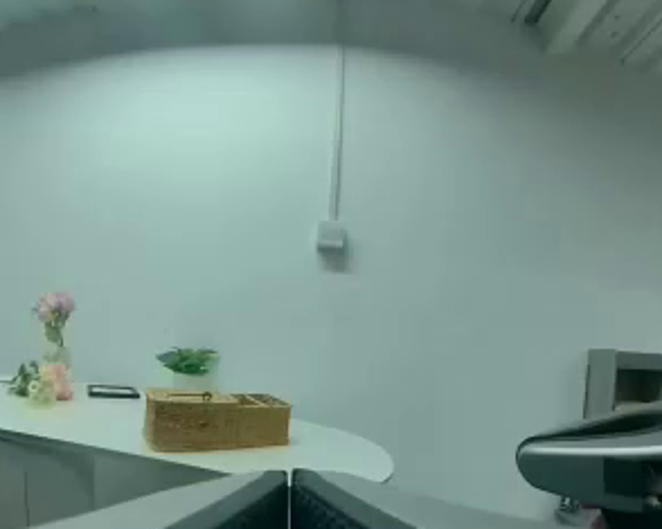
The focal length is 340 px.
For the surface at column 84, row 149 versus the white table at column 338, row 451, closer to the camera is the white table at column 338, row 451.
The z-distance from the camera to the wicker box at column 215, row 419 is 60.6 cm.
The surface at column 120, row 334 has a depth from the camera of 104.4 cm.
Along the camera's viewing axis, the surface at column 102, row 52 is 134.7 cm out.
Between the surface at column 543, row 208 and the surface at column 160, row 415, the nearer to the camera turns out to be the surface at column 160, row 415.
